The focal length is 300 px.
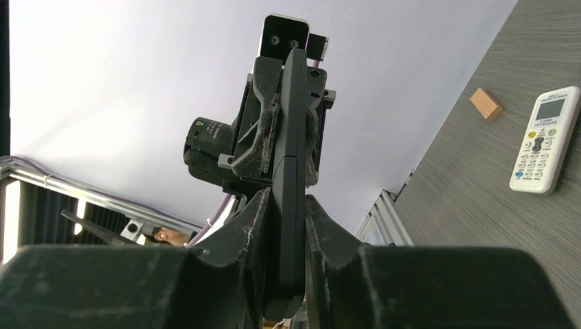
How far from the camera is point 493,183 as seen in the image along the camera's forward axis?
42.6 centimetres

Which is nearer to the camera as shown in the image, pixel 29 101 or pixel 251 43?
pixel 251 43

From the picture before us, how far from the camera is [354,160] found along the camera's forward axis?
28.69 inches

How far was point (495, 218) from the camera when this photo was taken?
403 millimetres

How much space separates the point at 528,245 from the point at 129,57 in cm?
77.1

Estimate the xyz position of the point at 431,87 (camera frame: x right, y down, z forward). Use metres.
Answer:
(0.309, -0.173, 0.652)

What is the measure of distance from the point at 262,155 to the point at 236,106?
0.520 metres

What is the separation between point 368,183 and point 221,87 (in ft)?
1.392

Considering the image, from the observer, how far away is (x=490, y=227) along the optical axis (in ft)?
1.326

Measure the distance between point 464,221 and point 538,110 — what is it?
182 millimetres

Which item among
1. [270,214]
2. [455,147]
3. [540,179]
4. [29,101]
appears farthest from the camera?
[29,101]

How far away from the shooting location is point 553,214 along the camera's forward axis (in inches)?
13.03

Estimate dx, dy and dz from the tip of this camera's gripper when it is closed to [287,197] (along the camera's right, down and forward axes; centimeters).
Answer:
(0.1, -0.4, -3.4)

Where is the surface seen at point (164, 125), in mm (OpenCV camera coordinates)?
(-302, -94, 701)

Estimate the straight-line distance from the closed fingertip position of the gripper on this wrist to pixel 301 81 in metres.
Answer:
0.064

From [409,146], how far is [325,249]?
0.691m

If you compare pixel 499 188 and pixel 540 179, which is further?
pixel 499 188

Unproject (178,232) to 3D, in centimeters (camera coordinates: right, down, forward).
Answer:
(-30.9, 18.2, 80.1)

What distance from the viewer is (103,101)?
0.680 m

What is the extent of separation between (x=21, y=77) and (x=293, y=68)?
0.802 metres

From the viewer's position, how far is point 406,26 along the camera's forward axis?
60.4cm

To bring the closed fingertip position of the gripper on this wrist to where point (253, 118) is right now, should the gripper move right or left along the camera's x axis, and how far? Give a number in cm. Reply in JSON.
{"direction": "left", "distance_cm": 2.7}

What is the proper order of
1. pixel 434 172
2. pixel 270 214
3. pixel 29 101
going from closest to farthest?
1. pixel 270 214
2. pixel 434 172
3. pixel 29 101

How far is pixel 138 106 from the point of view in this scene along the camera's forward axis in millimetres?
683

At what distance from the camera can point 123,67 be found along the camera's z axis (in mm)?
648

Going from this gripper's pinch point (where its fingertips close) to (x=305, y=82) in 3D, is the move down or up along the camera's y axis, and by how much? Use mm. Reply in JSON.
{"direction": "up", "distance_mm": 62}

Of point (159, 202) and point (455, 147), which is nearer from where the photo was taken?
point (455, 147)
